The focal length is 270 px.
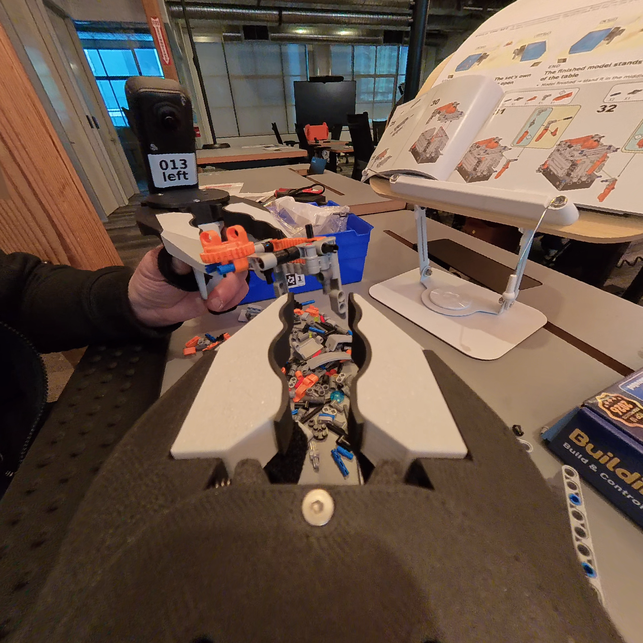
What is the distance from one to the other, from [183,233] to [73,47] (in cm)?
658.4

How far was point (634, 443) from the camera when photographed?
0.183 m

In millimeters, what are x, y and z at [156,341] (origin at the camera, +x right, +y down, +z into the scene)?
(-222, 27, 363)

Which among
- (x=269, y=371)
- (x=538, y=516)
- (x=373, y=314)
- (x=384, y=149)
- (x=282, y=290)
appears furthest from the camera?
(x=384, y=149)

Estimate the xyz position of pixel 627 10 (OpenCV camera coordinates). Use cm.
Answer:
(30.6, -31.2, 27.1)

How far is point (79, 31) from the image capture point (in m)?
4.280

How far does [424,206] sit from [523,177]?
4.32 inches

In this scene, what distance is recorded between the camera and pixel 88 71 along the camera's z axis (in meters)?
4.169

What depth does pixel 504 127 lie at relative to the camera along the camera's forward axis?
0.302m

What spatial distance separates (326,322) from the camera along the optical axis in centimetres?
39.6

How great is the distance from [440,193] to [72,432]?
0.457 m

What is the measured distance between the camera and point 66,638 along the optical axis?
1.42 inches

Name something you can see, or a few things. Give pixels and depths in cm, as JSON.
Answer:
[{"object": "bench", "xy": [400, 222], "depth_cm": 77.4}]

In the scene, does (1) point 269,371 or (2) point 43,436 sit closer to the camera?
(1) point 269,371

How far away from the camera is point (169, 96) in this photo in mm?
209

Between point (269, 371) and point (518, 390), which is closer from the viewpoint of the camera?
point (269, 371)

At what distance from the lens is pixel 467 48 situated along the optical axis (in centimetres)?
38.0

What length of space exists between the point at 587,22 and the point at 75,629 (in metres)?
0.545
